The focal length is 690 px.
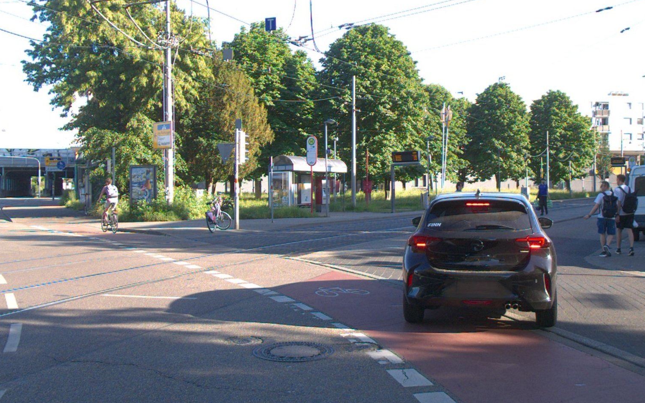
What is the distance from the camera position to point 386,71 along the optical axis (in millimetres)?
52234

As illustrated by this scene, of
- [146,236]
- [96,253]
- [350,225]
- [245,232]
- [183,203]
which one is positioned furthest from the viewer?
[183,203]

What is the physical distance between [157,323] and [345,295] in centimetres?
297

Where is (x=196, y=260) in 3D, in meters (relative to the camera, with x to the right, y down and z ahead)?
(-2.67, 1.19, 14.70)

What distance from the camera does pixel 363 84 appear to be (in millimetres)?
49693

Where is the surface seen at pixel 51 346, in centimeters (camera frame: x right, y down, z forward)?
(-268, 137, 690)

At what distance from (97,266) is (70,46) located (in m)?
25.7

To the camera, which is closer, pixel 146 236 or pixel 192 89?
pixel 146 236

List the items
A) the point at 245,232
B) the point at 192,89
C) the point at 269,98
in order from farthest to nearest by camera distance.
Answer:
the point at 269,98 > the point at 192,89 > the point at 245,232

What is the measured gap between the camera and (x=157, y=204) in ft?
110

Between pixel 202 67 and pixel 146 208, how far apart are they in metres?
9.11

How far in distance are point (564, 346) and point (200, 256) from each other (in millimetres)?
10347

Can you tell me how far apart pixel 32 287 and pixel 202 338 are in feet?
16.9

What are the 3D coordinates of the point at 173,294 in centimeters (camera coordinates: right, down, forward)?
(-218, 129, 1016)

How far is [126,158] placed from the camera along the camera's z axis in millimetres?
37950

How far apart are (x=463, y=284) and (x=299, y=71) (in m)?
54.0

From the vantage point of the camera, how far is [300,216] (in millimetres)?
31643

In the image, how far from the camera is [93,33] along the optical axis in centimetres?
3511

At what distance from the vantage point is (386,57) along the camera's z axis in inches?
2016

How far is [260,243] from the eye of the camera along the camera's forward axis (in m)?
18.9

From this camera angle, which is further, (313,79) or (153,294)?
(313,79)

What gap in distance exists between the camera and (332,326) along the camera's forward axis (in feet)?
25.5

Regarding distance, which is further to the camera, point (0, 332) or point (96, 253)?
point (96, 253)
